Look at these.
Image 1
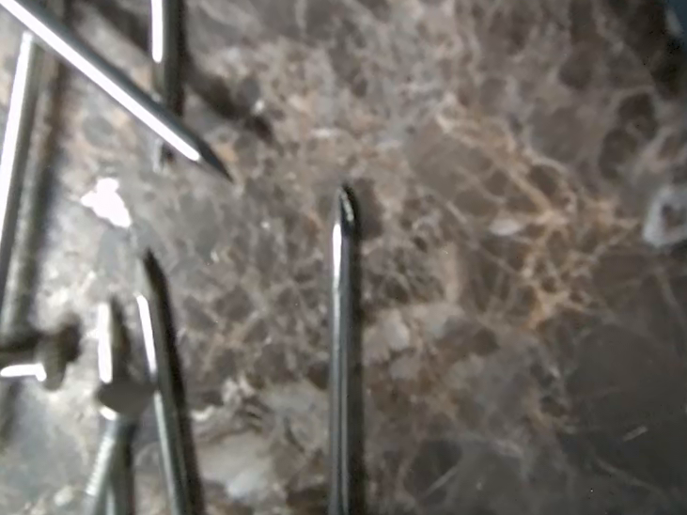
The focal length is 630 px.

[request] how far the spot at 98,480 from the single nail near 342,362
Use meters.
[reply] Around 0.039 meters
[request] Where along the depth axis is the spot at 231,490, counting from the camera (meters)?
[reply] Around 0.096 meters
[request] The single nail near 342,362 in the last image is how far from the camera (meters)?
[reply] Around 0.090 meters
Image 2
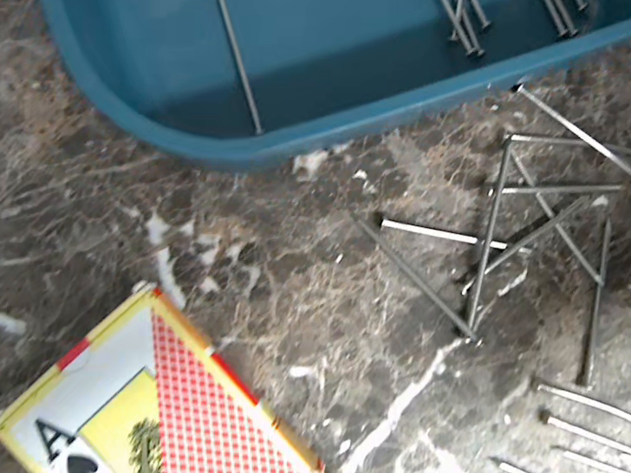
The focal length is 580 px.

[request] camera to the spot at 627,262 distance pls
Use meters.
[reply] Around 0.255 meters
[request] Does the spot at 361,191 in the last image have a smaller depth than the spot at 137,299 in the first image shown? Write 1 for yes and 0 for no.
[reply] 0
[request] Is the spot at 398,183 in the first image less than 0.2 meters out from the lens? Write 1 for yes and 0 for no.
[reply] 1
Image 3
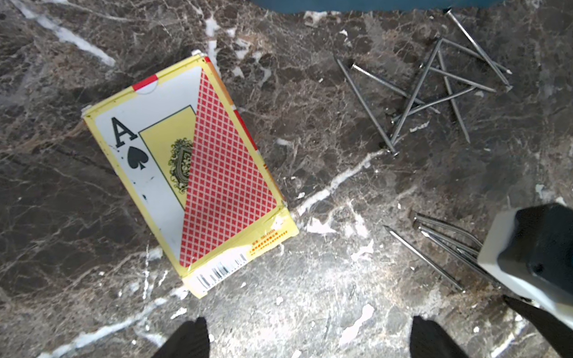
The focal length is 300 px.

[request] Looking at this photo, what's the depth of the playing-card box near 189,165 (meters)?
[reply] Around 0.164 meters
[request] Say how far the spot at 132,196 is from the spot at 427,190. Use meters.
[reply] Around 0.185 meters
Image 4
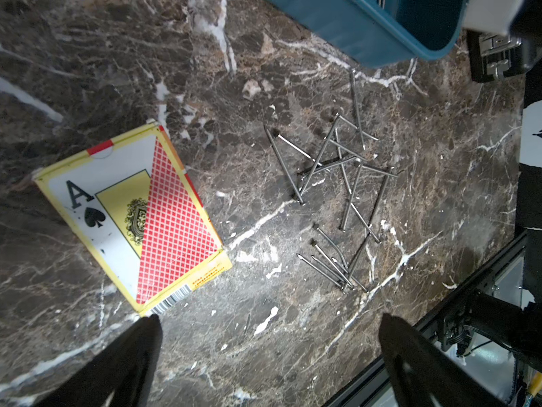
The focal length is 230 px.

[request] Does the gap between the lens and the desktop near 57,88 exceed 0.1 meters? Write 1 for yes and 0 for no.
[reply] 1
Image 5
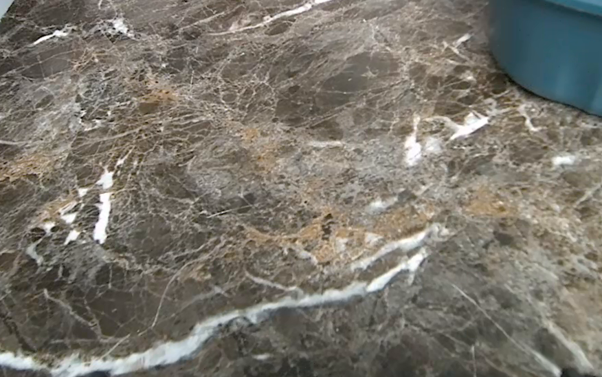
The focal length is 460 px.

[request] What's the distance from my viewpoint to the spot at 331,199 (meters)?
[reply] Around 0.204 meters
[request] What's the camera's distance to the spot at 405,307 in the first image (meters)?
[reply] Around 0.088 meters
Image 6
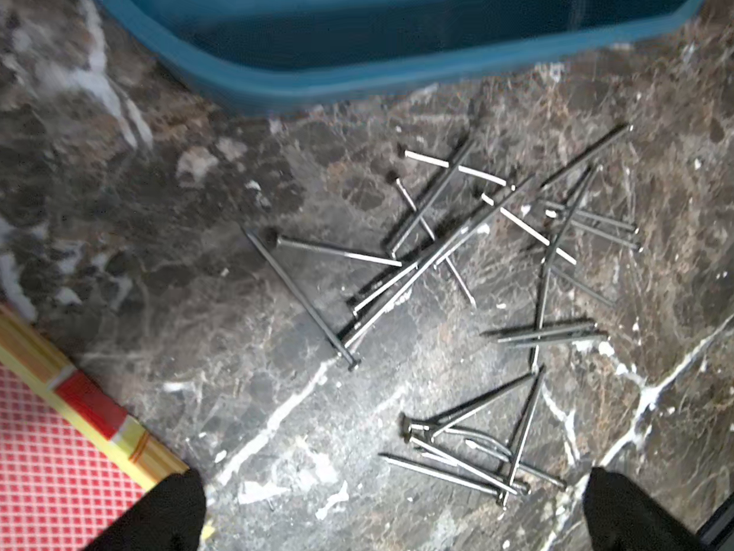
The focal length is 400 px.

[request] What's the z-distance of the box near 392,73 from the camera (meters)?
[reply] Around 0.115 meters
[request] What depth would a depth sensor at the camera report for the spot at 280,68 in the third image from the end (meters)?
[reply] Around 0.190 meters
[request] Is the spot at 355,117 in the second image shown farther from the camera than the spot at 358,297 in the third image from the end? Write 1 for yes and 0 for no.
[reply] 0
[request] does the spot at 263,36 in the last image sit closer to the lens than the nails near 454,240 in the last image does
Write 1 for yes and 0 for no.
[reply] 1
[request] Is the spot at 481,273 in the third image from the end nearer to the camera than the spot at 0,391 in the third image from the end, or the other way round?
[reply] The spot at 0,391 in the third image from the end
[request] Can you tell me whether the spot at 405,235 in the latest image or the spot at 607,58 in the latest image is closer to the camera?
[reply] The spot at 405,235 in the latest image
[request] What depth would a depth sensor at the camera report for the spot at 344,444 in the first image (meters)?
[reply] Around 0.094 meters
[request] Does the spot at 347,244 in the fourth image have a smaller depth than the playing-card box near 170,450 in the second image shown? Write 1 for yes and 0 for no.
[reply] 0
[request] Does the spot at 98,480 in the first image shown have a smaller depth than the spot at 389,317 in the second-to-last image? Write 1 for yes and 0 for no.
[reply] 1
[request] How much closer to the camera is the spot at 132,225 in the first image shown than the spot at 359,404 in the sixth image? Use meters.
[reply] 0.109 meters
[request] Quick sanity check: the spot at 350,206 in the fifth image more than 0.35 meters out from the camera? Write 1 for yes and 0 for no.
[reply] 0
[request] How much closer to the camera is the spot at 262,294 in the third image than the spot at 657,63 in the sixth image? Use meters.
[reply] 0.046 meters
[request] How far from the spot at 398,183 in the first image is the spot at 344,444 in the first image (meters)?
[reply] Around 0.037 meters
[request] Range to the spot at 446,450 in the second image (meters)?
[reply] Around 0.237 meters
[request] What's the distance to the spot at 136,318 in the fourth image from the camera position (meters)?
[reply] Around 0.163 meters
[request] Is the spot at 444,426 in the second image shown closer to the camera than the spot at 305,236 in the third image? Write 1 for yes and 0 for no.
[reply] 0
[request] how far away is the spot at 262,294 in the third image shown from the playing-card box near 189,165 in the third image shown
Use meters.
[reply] Around 0.086 meters
